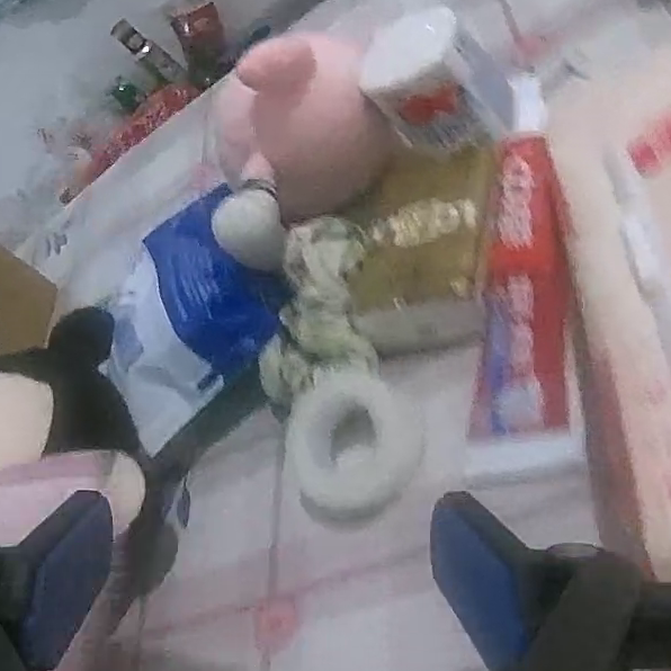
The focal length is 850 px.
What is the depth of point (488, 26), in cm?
39.9
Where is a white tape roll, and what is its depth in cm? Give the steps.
Pixel: (357, 480)
Edges: (302, 493), (397, 397)
Size in the image = √((397 − 302)² + (493 − 397)²) = 135 px
Physical size ≈ 5.0 cm
Distance from the camera = focal length × physical size / size in the image = 850 × 5.0 / 135 = 31.5 cm
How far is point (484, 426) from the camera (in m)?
0.268
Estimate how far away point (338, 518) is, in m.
0.298
